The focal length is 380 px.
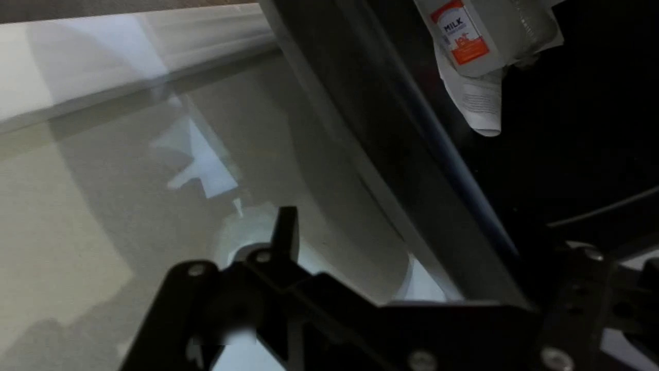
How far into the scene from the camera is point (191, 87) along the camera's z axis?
1.053 feet

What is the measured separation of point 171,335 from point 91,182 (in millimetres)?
182

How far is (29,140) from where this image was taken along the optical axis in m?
0.208

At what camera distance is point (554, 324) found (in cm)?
7.9

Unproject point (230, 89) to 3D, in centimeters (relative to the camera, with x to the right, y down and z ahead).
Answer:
(-9.6, -9.1, 35.8)

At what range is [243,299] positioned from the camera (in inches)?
4.41

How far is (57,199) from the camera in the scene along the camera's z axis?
0.684 feet

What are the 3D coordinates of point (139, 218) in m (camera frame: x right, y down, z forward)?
(-0.122, 0.020, 0.239)

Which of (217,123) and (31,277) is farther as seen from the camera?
(217,123)

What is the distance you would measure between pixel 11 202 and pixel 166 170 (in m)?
0.090

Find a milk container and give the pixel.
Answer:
(479, 36)

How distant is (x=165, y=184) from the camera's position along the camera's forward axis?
263mm

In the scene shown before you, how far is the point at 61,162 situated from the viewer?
8.52 inches

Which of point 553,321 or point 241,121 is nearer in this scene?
point 553,321

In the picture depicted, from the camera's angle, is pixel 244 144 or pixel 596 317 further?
pixel 244 144

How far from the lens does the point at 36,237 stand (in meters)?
0.196

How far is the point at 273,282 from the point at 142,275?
16.0 cm

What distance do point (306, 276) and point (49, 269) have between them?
0.165m
